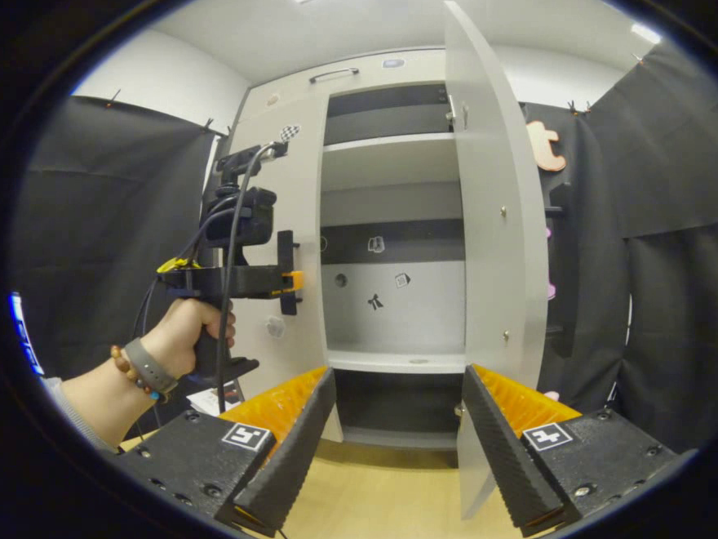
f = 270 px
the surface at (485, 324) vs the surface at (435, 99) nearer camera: surface at (485, 324)
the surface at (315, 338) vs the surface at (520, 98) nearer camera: surface at (315, 338)
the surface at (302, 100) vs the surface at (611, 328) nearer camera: surface at (302, 100)
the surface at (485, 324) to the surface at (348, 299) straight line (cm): 54
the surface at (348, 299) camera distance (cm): 76
